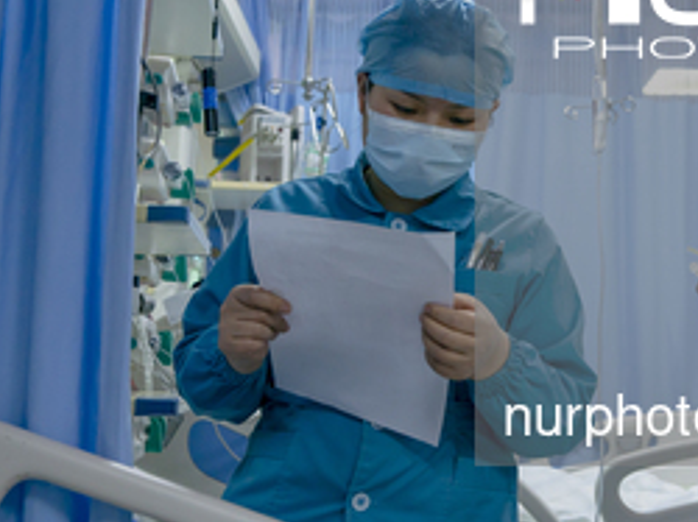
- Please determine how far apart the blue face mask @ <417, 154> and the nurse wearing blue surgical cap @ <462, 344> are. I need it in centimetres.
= 28.6
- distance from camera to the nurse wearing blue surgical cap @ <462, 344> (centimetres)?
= 158.5
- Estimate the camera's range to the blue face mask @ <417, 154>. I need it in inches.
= 68.4
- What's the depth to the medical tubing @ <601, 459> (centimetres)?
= 193.8
